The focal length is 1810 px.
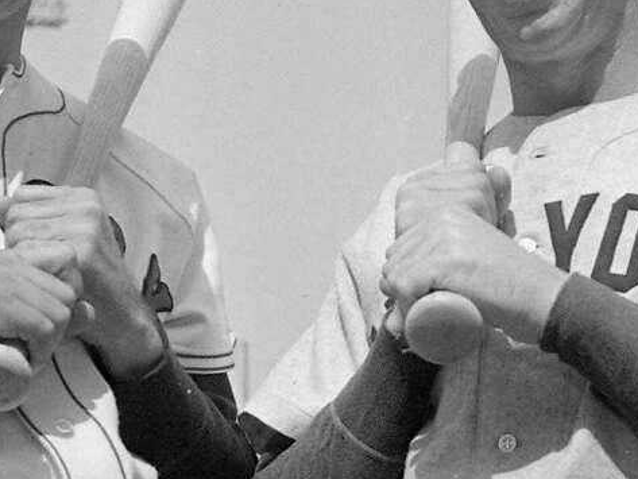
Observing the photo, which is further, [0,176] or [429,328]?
[0,176]

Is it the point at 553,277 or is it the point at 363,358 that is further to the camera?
the point at 363,358

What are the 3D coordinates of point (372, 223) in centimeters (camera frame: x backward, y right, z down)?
(-303, 9, -3)

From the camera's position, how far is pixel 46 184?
3.05 metres

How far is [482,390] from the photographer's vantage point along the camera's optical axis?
8.75ft

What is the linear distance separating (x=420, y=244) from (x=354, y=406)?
0.33 meters

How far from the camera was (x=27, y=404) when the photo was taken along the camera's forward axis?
2814 mm

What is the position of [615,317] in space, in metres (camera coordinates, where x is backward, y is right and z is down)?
(-2.41, 0.39, 0.10)

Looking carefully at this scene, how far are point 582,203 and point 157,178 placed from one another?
91cm

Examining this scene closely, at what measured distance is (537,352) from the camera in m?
2.64

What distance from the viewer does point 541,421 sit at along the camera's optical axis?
2597 mm

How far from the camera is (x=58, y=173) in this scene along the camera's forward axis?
3.11 m

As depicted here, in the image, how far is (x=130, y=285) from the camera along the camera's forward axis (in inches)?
111

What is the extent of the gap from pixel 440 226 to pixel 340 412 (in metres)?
0.38

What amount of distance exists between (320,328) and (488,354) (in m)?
0.44

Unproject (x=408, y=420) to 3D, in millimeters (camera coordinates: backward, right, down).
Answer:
(-2688, 132, 267)

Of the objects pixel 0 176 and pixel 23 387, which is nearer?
pixel 23 387

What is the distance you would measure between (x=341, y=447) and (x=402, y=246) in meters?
0.37

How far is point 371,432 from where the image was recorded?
2.69 metres

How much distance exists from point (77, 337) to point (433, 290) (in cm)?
69

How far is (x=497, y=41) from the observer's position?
9.70 ft
